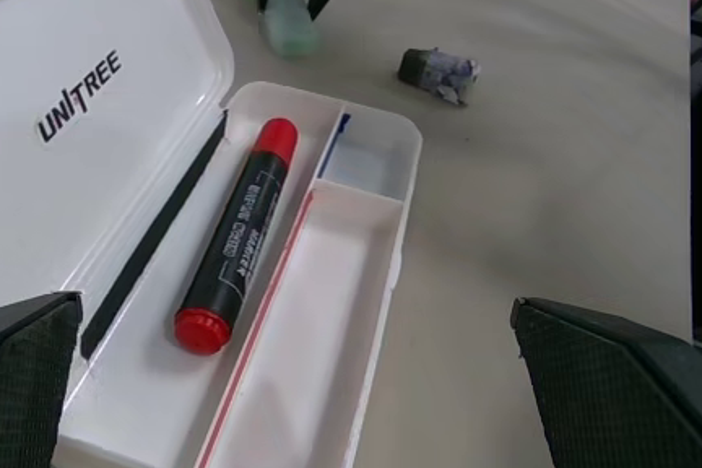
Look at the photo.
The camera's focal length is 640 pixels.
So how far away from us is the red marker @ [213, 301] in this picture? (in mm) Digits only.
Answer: 201
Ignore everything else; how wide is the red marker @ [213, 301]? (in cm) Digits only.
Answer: 1.6
